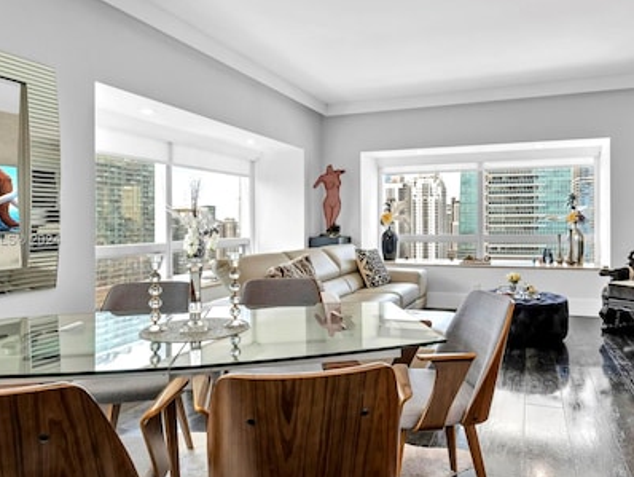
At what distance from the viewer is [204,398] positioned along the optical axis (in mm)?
1477

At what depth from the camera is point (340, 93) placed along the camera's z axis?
5947 millimetres

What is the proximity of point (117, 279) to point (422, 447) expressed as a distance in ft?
9.91

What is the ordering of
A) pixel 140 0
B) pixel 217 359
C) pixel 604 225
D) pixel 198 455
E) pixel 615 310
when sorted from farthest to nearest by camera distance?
pixel 604 225, pixel 615 310, pixel 140 0, pixel 198 455, pixel 217 359

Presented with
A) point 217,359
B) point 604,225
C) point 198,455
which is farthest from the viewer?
point 604,225

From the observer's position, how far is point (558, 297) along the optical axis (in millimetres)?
4509

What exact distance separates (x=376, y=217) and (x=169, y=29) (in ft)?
12.9

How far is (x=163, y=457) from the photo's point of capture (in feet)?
4.94

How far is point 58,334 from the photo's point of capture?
6.71 feet

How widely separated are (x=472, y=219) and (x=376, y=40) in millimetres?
3099

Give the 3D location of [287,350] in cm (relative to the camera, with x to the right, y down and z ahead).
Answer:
(-9, 37, 167)

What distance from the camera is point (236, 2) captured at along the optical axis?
355cm

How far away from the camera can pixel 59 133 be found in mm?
3113

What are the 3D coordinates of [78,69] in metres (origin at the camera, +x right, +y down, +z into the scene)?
(-1.43, -1.03, 3.24)

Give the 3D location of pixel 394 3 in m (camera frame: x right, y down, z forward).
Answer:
(0.55, -1.64, 3.50)

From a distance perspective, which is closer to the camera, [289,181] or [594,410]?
[594,410]

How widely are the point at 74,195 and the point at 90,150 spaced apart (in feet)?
1.01

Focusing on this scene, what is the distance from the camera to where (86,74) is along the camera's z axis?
3.29 meters

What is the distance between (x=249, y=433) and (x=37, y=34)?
2820 mm

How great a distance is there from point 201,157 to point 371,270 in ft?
7.19

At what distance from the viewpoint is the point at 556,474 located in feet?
6.85

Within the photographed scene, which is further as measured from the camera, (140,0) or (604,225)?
(604,225)

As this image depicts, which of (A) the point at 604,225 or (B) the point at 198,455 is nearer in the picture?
(B) the point at 198,455
